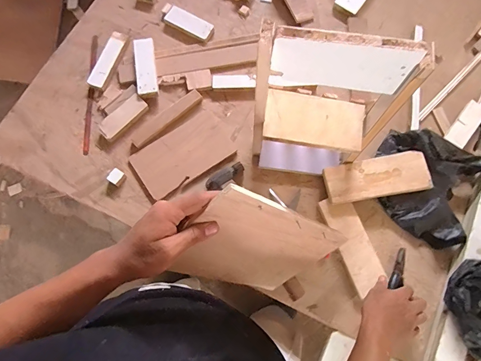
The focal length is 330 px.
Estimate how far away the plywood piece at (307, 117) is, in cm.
58.4
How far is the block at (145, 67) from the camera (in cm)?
76.5
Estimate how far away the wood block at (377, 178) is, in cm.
70.9
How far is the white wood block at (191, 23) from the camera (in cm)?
81.3
